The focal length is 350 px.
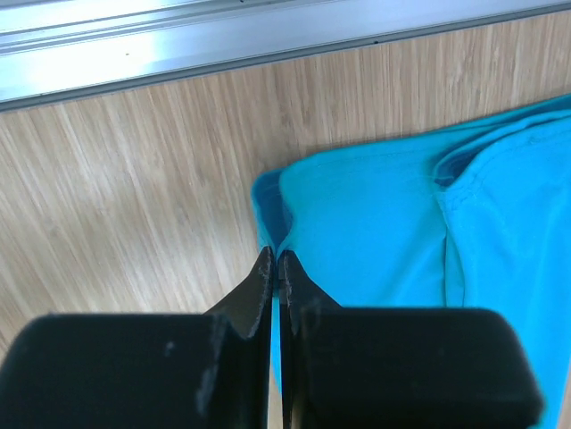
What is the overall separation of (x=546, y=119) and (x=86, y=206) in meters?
0.277

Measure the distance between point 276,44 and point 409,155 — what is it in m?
0.101

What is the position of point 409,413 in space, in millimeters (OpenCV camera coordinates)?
(10, 16, 29)

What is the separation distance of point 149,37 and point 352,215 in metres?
0.149

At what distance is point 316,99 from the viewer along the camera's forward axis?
19.1 centimetres

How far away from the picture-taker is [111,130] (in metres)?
0.176

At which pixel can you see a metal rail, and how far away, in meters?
(177, 45), 0.177 meters

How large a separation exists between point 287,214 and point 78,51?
5.26 inches

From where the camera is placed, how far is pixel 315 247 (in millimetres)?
224

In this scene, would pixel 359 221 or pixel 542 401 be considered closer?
pixel 542 401

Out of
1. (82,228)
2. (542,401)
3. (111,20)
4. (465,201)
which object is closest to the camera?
(542,401)

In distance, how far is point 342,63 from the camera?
187mm

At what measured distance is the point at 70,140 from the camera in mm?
175

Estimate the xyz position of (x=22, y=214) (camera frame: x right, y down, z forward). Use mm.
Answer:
(-139, -1, 183)

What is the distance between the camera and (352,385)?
0.102ft

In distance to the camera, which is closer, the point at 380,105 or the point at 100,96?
the point at 100,96

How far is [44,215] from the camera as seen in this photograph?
0.185 meters

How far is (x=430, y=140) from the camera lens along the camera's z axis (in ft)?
0.692
